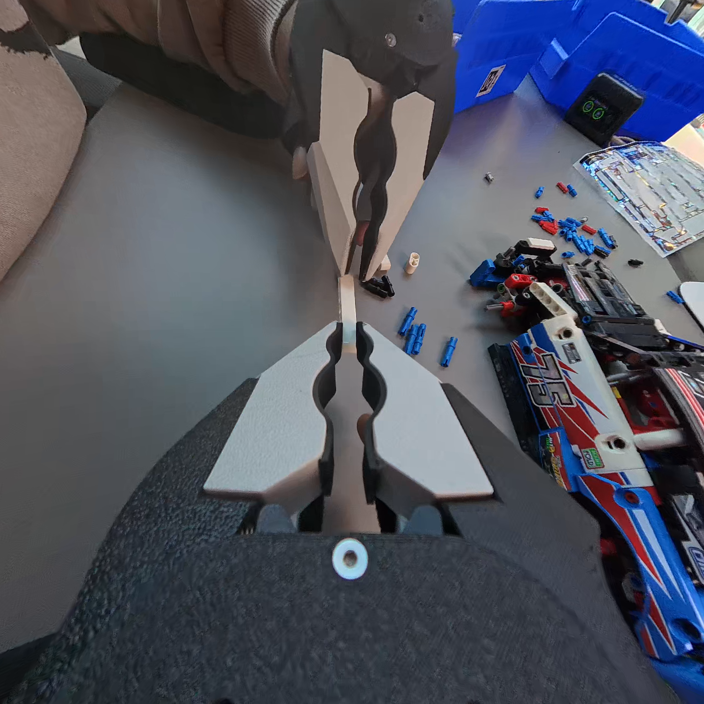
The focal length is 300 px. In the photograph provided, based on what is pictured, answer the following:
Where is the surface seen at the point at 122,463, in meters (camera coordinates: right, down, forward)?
(-0.102, 0.050, 0.132)

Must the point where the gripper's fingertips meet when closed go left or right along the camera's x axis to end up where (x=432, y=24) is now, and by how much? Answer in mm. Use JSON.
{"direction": "right", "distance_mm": 42}

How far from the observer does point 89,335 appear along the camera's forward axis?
15.1 centimetres

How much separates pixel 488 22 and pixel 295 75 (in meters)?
0.26

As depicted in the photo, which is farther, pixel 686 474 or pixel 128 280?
pixel 128 280

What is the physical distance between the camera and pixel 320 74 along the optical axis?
0.14 m

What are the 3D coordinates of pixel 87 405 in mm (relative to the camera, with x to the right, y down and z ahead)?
(-123, 25, 138)

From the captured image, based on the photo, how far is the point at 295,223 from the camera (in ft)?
0.73

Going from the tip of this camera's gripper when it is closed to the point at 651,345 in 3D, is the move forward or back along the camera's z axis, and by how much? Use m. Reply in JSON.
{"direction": "forward", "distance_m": 0.029}

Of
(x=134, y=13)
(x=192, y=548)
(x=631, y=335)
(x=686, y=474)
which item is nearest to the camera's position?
(x=192, y=548)

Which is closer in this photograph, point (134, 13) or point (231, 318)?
point (231, 318)

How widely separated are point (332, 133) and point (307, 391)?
130 millimetres

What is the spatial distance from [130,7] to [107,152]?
0.347 feet

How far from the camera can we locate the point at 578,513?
2.35 inches

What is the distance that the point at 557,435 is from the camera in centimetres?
17.2

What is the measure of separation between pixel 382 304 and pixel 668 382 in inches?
6.07

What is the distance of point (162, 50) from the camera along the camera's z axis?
0.24 metres

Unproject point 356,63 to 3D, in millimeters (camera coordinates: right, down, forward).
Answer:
(3, -147, 150)

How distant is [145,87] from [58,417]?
267 millimetres

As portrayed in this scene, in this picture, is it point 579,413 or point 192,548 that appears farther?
point 579,413

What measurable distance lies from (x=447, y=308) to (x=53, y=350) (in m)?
0.23

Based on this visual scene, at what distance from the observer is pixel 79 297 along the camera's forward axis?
158mm

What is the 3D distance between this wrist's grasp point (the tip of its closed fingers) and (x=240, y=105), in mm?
228

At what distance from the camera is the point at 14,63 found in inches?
6.46

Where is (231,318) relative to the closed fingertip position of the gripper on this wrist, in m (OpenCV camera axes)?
(-0.072, -0.006, 0.023)

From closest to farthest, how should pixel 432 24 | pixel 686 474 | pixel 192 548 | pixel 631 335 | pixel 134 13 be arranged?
pixel 192 548 → pixel 686 474 → pixel 432 24 → pixel 631 335 → pixel 134 13

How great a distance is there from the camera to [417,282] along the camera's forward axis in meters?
0.23
